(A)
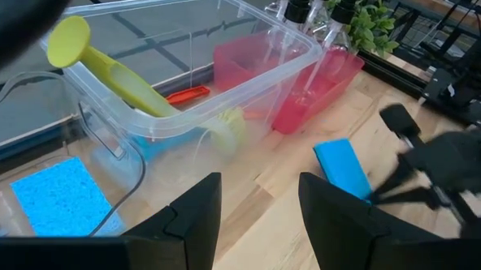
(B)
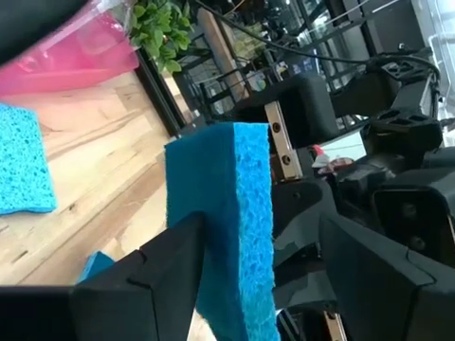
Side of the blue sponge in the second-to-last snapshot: left.
